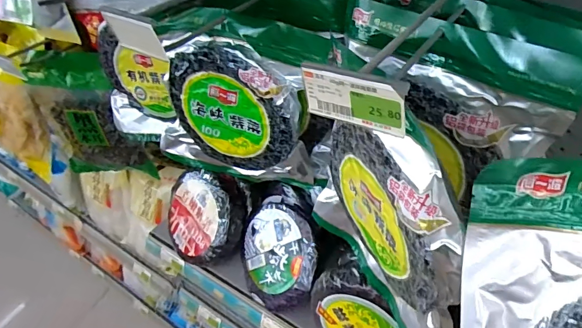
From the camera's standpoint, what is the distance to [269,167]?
2.108 ft

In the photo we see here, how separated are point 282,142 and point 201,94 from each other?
13.1 cm

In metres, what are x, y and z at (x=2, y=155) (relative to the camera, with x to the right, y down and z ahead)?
(-1.103, -0.031, 1.655)

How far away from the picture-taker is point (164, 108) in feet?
2.507

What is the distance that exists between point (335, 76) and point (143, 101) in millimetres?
552

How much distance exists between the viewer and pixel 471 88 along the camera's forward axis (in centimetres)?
38.9

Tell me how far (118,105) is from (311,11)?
0.452 metres

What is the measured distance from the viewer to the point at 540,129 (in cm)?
37.9

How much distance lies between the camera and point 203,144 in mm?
647

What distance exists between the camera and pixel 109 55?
72.0 cm

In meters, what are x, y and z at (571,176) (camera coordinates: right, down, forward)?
(0.162, 0.007, 0.223)

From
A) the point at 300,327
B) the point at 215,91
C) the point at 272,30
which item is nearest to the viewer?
the point at 272,30

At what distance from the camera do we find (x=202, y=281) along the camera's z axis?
887mm

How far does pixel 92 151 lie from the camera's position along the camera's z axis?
0.920m

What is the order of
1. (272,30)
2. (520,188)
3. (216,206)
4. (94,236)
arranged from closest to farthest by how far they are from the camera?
(520,188) → (272,30) → (216,206) → (94,236)

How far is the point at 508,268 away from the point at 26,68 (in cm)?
85.4

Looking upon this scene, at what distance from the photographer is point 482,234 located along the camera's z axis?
0.242m

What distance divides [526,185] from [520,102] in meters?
0.177

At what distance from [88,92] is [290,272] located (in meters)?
0.518

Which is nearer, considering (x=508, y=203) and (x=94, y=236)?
(x=508, y=203)

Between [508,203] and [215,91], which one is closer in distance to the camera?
[508,203]

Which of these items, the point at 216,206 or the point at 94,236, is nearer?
the point at 216,206

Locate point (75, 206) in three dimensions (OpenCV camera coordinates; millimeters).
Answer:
(-643, 126, 1277)
